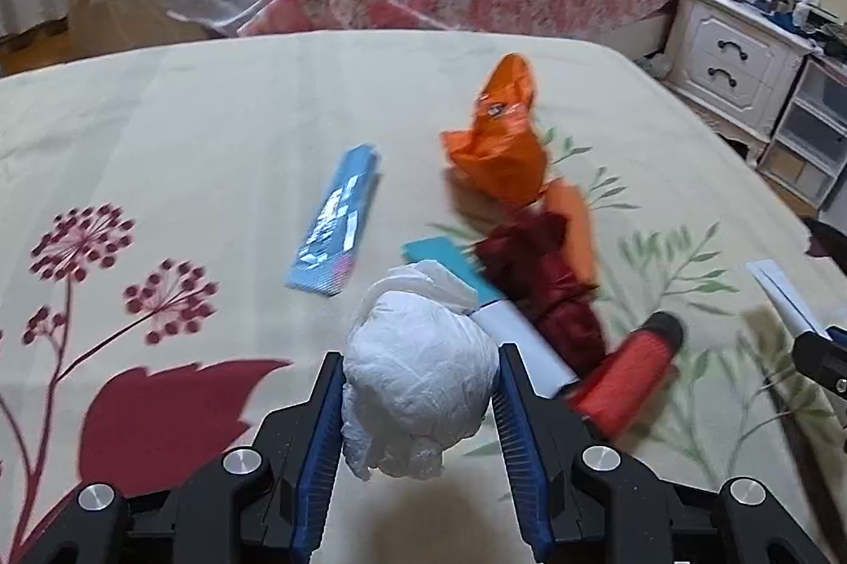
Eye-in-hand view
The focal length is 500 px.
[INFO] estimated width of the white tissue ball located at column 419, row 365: 31 mm
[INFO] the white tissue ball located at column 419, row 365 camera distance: 98 mm
